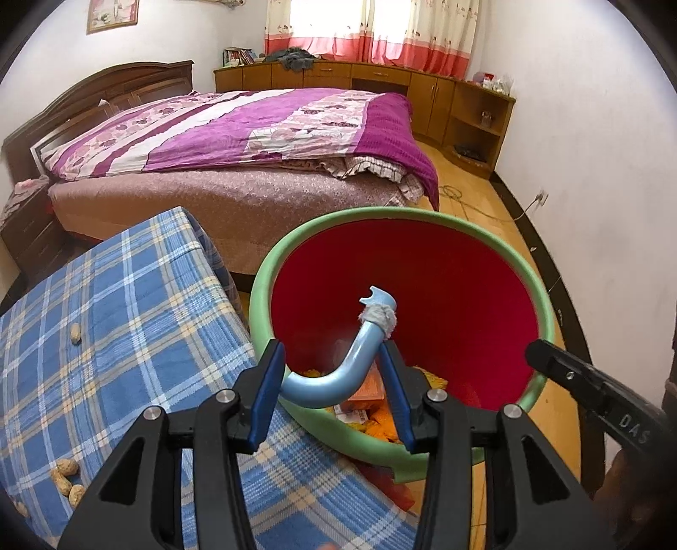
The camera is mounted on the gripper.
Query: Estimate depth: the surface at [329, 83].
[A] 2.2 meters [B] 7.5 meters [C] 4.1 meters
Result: [A] 2.2 meters
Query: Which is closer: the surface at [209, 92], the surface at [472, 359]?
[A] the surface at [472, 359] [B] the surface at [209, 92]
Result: [A] the surface at [472, 359]
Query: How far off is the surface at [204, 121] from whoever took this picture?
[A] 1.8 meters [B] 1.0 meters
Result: [B] 1.0 meters
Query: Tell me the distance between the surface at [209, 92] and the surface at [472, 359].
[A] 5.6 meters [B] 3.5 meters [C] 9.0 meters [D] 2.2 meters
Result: [B] 3.5 meters
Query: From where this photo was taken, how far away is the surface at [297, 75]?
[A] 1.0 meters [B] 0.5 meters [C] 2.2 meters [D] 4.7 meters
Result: [C] 2.2 meters
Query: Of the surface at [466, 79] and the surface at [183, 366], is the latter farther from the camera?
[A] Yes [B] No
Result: [B] No
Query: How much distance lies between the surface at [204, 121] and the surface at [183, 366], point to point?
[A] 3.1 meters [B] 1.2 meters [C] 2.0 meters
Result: [B] 1.2 meters
